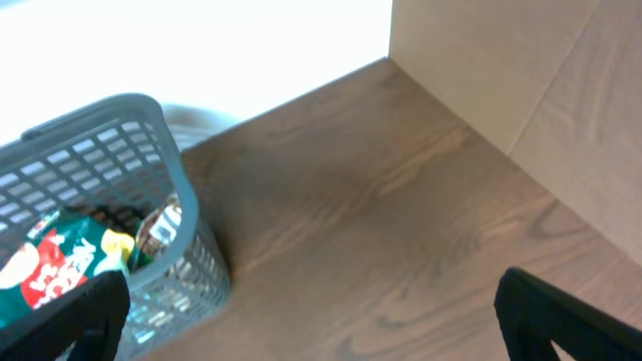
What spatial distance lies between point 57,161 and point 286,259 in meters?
0.388

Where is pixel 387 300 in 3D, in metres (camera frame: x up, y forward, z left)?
(-0.199, 0.534, -0.114)

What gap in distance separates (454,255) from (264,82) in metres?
0.537

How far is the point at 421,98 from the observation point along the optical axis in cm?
77.3

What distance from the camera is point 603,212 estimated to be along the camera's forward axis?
1.726ft

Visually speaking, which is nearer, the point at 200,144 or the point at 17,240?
the point at 17,240

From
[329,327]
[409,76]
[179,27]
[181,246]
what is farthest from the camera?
[409,76]

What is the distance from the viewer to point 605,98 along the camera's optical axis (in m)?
0.444

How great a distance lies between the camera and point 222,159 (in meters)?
0.744

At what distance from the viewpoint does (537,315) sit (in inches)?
3.14

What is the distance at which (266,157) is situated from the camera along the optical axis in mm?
731

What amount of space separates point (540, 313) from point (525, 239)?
0.574 meters

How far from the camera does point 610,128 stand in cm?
45.7

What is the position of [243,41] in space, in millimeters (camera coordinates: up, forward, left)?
(275, 648, 149)

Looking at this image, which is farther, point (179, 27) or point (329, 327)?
point (179, 27)

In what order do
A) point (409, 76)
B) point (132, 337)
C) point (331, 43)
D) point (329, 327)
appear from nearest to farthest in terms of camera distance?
point (132, 337) → point (329, 327) → point (331, 43) → point (409, 76)

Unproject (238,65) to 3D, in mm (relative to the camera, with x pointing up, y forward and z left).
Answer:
(238, 682, 168)

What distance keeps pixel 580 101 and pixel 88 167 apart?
75.4 cm

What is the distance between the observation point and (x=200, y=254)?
408 millimetres

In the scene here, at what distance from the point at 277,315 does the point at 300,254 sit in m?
0.111

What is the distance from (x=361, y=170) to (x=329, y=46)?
0.310m

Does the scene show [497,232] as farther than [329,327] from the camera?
Yes

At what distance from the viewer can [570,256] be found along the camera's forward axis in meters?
0.537
